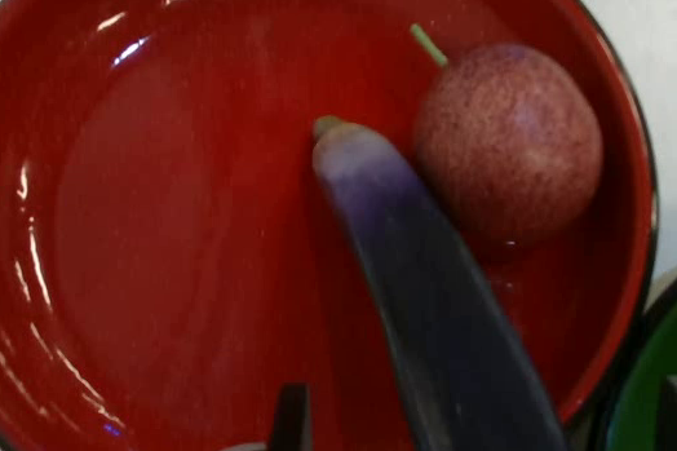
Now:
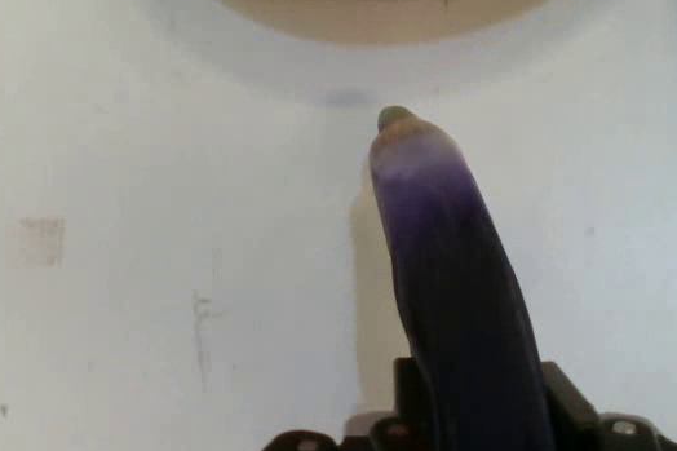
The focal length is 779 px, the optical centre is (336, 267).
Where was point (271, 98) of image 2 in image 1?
out of view
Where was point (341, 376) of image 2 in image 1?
out of view
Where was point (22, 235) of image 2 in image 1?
out of view
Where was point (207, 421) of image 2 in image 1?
out of view
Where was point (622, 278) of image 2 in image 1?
out of view
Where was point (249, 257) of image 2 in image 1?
out of view
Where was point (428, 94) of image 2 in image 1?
out of view
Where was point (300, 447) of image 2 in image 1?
on the gripper
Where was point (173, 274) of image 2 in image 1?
out of view
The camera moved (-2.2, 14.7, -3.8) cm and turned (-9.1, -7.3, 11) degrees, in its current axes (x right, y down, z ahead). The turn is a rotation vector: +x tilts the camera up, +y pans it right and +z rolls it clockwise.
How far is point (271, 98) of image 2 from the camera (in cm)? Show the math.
In image 1: out of view, so can't triangulate
Depth by eye ≈ 31.9 cm
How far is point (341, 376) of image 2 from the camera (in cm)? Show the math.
In image 1: out of view, so can't triangulate
Depth by eye ≈ 29.6 cm
